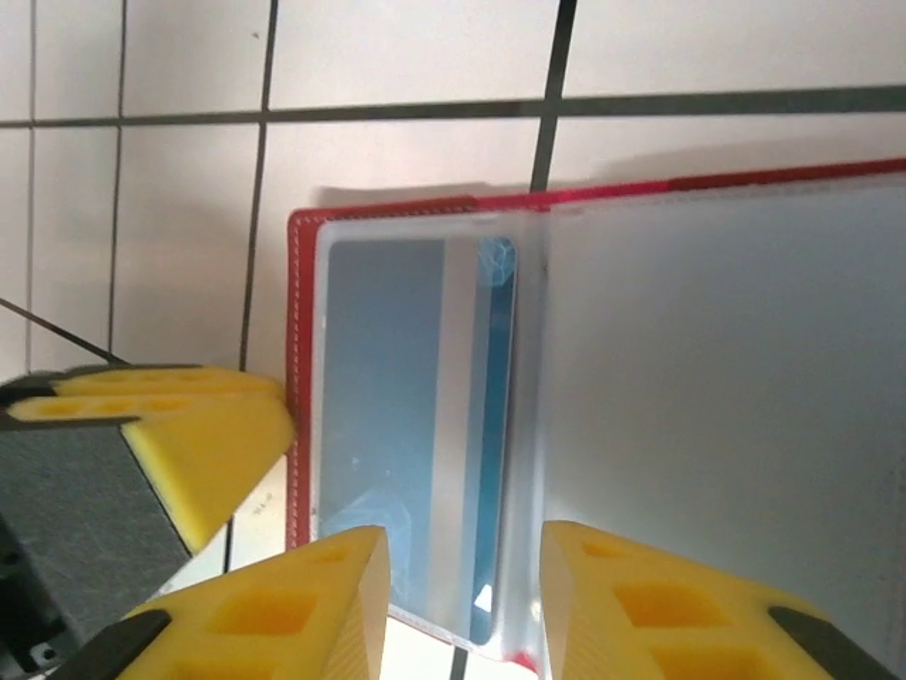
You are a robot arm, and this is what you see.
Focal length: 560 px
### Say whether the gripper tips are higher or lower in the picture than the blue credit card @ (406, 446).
lower

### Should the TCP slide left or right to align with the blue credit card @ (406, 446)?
left

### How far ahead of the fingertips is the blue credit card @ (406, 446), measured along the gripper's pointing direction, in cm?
3.6 centimetres

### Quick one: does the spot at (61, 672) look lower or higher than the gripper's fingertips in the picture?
lower

